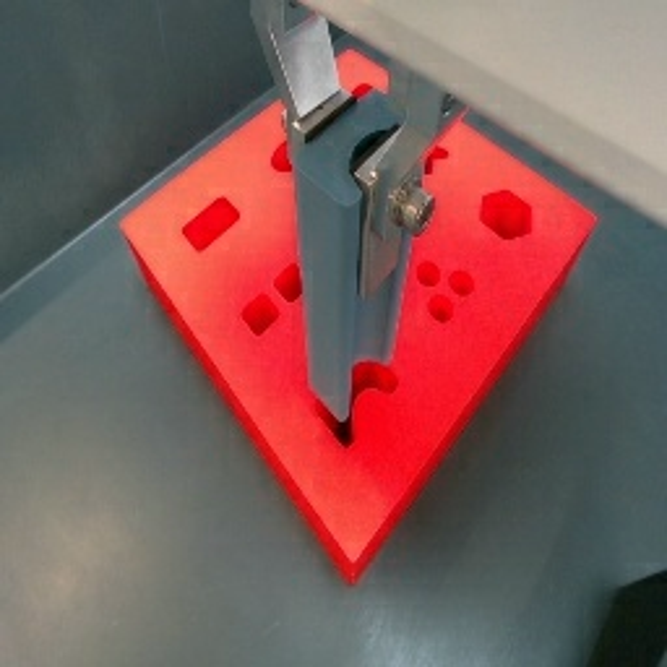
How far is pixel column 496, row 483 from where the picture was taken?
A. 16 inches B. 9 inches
B. 9 inches
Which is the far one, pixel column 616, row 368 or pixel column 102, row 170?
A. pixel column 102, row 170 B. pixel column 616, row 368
A. pixel column 102, row 170
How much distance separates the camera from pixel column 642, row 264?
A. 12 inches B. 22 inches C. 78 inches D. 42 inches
A. 12 inches
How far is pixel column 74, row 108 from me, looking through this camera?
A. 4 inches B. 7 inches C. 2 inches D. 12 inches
D. 12 inches
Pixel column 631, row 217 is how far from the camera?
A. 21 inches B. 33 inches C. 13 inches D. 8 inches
C. 13 inches
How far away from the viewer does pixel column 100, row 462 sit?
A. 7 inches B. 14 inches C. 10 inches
C. 10 inches
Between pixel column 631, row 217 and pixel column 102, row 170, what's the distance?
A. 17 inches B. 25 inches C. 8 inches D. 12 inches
A. 17 inches
